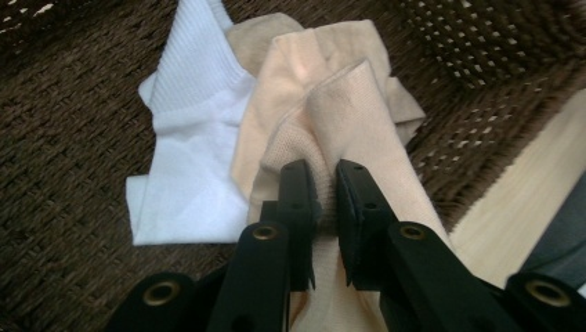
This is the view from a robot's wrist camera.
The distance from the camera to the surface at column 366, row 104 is 10 cm.
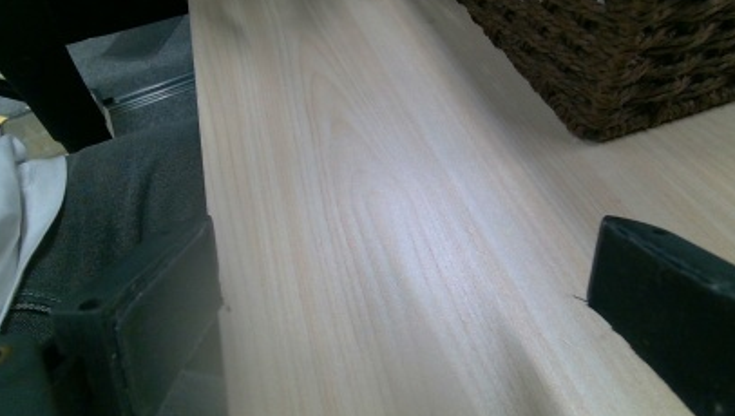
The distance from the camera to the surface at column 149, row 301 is 6 cm.
